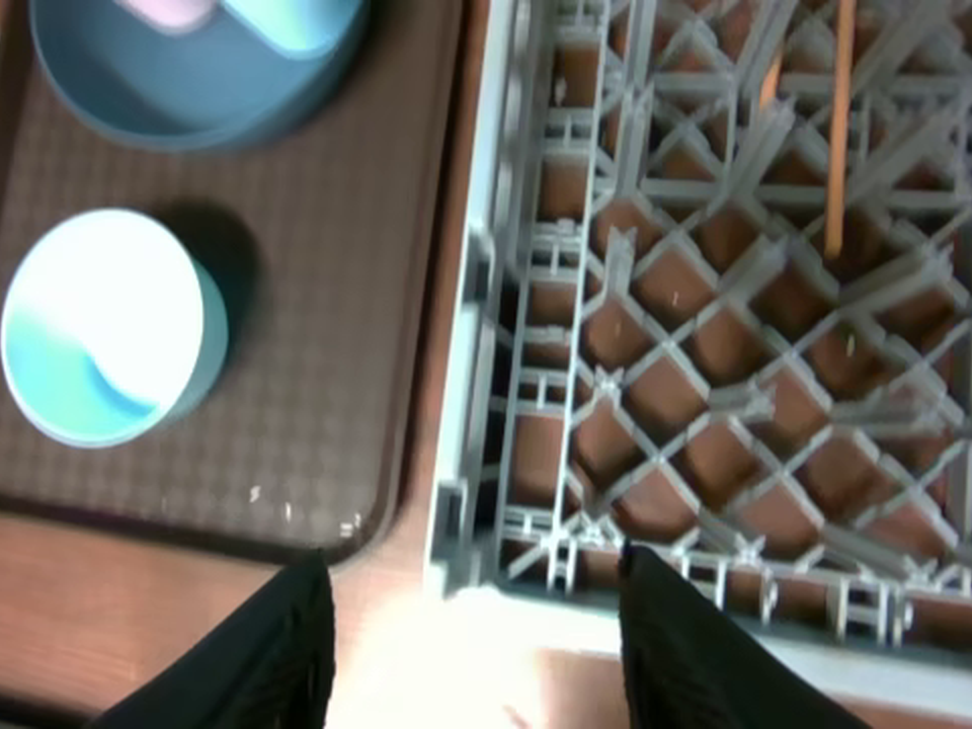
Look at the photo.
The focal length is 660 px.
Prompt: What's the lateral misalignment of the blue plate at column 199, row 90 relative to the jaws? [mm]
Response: For the blue plate at column 199, row 90: 159 millimetres left.

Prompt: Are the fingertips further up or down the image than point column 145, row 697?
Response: In the image, the fingertips appear further up.

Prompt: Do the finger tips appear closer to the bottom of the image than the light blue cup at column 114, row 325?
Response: Yes.

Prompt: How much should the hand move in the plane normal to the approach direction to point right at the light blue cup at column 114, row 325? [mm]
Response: The in-plane displacement from the gripper axis to the light blue cup at column 114, row 325 amounts to 203 millimetres left and 67 millimetres down.

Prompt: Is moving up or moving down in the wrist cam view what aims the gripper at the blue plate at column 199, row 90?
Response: Up from the camera's view.

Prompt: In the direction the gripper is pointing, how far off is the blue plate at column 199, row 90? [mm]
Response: About 348 millimetres along the axis.

